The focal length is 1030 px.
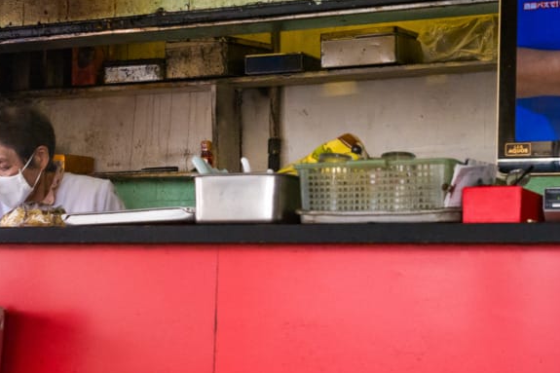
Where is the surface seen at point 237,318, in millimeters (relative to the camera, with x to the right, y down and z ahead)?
(-90, 277, 2176)

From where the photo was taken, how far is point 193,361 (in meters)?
2.22

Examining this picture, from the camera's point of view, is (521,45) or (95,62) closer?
(521,45)

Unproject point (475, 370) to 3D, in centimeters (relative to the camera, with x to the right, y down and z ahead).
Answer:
(37, 35, 195)

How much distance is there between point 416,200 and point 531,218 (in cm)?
23

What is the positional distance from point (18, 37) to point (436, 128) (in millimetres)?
2164

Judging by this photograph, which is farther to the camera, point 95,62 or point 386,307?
point 95,62

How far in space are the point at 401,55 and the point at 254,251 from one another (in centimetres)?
278

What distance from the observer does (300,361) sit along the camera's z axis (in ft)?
6.91

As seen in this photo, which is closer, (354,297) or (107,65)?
(354,297)

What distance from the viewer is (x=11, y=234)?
94.9 inches

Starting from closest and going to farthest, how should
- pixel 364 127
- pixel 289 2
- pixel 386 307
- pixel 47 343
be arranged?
1. pixel 386 307
2. pixel 47 343
3. pixel 289 2
4. pixel 364 127

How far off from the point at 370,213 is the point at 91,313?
2.32 feet

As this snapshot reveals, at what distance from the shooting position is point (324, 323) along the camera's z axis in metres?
2.09

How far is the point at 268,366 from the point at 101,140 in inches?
151

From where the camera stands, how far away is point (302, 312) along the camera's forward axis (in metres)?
2.11

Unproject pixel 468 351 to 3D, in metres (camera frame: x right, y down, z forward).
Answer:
(0.36, 0.31, 1.95)

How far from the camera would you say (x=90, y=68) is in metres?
5.62

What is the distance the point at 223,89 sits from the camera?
5.27m

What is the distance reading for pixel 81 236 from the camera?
233 centimetres

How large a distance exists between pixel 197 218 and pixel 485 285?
66 centimetres

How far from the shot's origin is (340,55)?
4.84m

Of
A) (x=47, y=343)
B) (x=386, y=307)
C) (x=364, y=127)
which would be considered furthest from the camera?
(x=364, y=127)
